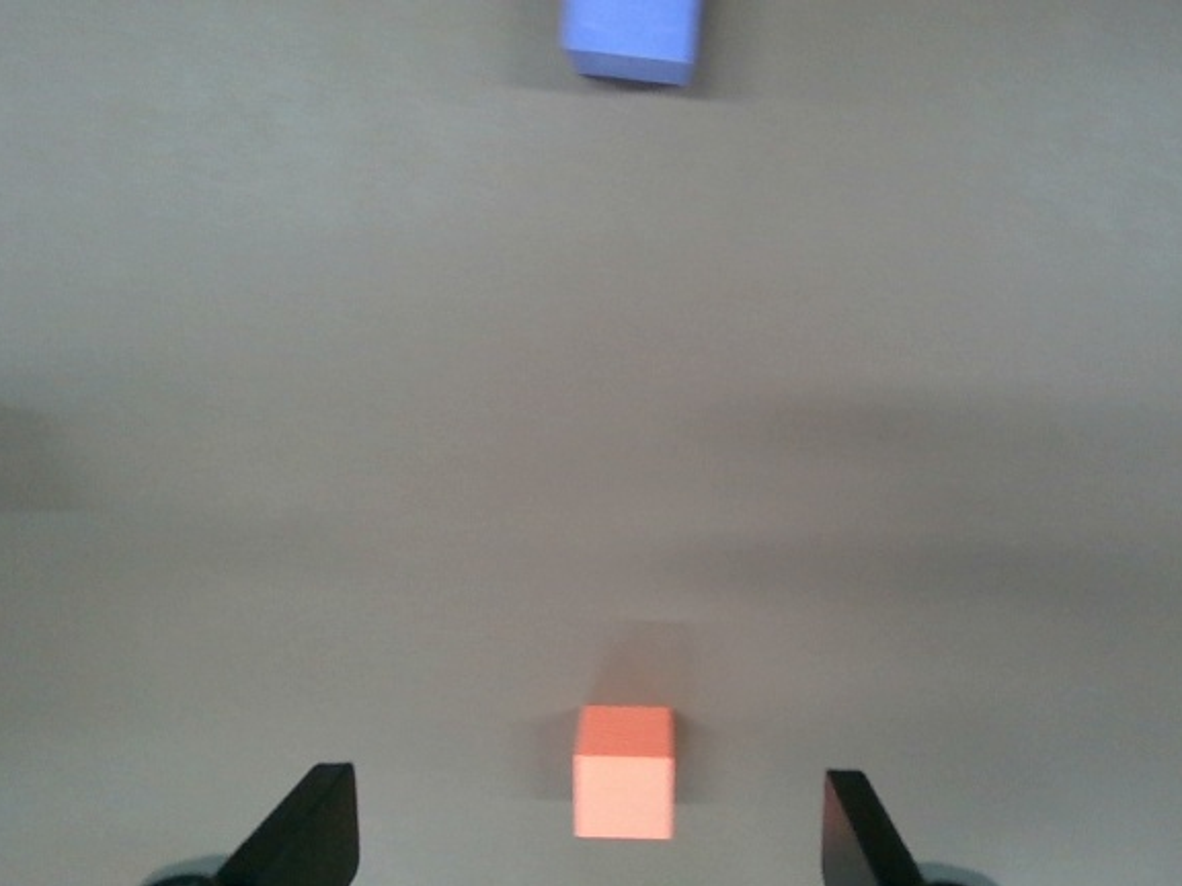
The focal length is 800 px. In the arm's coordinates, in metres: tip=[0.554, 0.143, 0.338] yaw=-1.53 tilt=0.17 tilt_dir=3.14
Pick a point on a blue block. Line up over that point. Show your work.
Blue block: at (618, 39)
Where the gripper would land: (629, 433)
Offset right in the picture ≈ 0.000 m
Offset up in the picture ≈ 0.204 m
Picture right, in the arm's axes = (cos(yaw), sin(yaw)) = (cos(-1.53), sin(-1.53)) = (0.041, -0.999)
Picture up, in the arm's axes = (-sin(yaw), cos(yaw)) = (0.999, 0.041)
Move = offset right × picture right + offset up × picture up = 0.000 × (0.041, -0.999) + 0.204 × (0.999, 0.041) = (0.204, 0.008) m
New position = tip + move = (0.554, 0.143) + (0.204, 0.008) = (0.758, 0.151) m
Length of the move = √(0.204² + 0.008²) = 0.204 m
Already lined up (within 0.02 m)? 0.204 ≥ 0.02, so no
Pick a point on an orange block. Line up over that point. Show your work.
Orange block: at (624, 770)
Where the gripper would land: (629, 433)
Offset right in the picture ≈ -0.006 m
Offset up in the picture ≈ -0.206 m
Picture right, in the arm's axes = (cos(yaw), sin(yaw)) = (cos(-1.53), sin(-1.53)) = (0.041, -0.999)
Picture up, in the arm's axes = (-sin(yaw), cos(yaw)) = (0.999, 0.041)
Move = offset right × picture right + offset up × picture up = -0.006 × (0.041, -0.999) + (-0.206) × (0.999, 0.041) = (-0.206, -0.002) m
New position = tip + move = (0.554, 0.143) + (-0.206, -0.002) = (0.348, 0.141) m
Length of the move = √((-0.206)² + (-0.002)²) = 0.206 m
Already lined up (within 0.02 m)? 0.206 ≥ 0.02, so no
